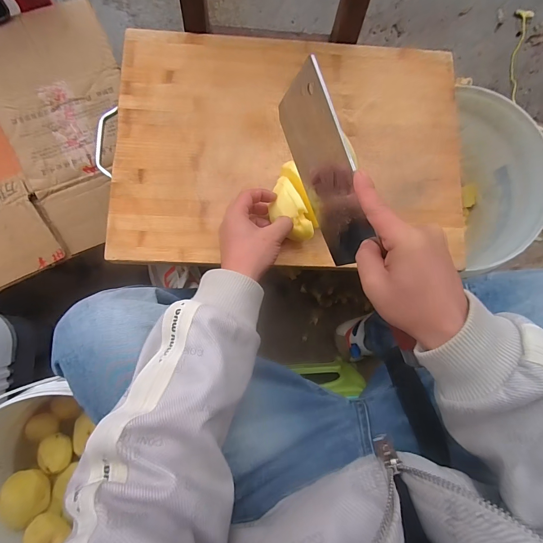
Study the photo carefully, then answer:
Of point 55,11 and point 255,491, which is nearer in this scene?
point 255,491

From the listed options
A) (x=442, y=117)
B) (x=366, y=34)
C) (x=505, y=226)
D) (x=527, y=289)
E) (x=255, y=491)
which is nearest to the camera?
(x=255, y=491)

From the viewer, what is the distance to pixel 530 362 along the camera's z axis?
0.23m

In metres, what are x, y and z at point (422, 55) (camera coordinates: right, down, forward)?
(0.233, -0.333, 0.501)

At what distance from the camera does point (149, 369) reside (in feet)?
0.98

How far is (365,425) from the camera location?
37.7 centimetres

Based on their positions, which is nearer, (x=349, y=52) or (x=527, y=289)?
(x=527, y=289)

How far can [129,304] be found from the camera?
345 millimetres

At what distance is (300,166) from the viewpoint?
370 mm

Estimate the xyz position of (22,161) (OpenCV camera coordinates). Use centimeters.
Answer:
(-38.2, -17.0, 50.1)

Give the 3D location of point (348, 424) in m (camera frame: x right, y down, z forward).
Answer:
(0.091, 0.181, 0.385)

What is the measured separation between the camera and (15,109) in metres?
0.50

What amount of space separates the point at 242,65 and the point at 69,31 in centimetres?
28.2

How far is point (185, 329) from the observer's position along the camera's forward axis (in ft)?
0.98

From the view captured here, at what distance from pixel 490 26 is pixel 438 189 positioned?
797mm

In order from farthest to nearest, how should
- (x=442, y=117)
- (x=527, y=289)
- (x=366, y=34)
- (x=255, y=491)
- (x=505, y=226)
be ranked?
(x=366, y=34), (x=505, y=226), (x=442, y=117), (x=527, y=289), (x=255, y=491)

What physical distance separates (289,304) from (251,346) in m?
0.46

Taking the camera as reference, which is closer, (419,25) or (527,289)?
(527,289)

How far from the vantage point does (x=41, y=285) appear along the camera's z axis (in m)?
0.71

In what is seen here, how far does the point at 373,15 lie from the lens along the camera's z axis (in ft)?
2.90

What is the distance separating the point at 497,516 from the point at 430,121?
0.49 metres

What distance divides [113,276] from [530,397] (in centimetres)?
84.0

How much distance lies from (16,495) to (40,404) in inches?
5.05
